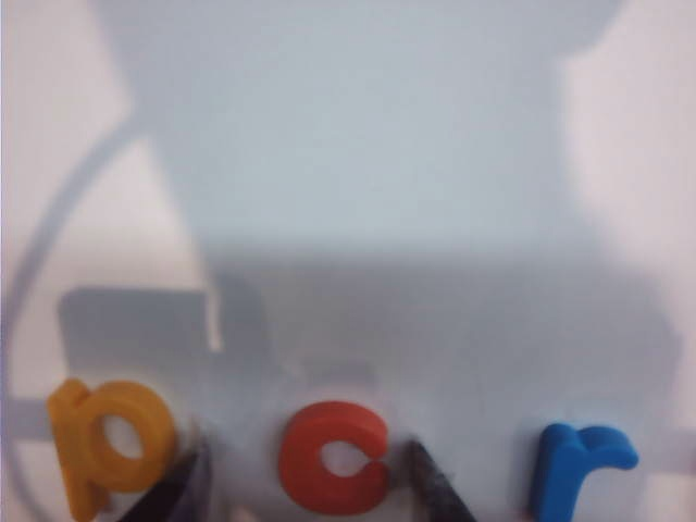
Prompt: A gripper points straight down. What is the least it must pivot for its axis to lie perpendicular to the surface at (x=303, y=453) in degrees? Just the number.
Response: 1

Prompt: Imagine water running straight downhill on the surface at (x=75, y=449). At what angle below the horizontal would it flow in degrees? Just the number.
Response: 6

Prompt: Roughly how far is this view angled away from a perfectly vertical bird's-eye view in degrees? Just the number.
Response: 18

